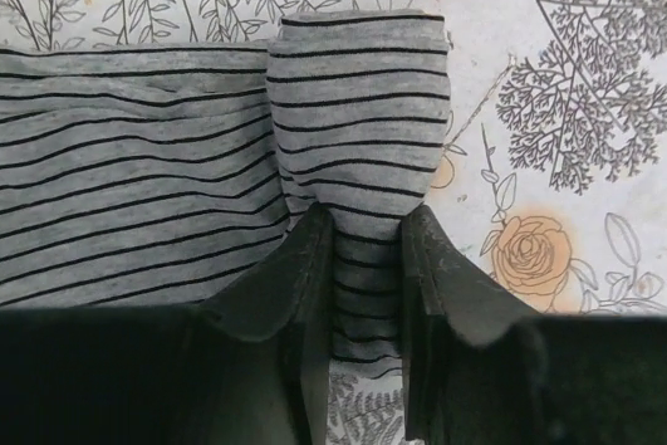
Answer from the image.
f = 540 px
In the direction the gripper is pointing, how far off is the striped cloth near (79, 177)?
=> 1.0cm.
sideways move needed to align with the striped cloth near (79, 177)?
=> Left 8.4cm.
